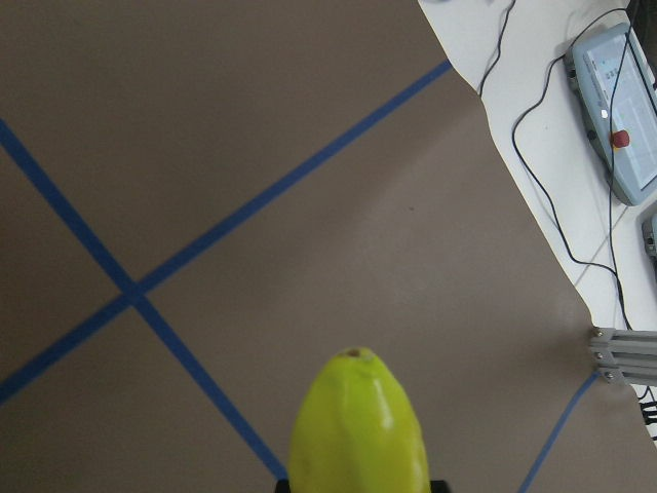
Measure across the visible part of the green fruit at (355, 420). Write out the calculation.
True size ≈ 3.8 cm
Edge pixels: (297, 420), (417, 420)
Size in pixels = 417 - 297 = 120 px
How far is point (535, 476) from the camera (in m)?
0.511
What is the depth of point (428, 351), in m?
0.453
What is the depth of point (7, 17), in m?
0.300
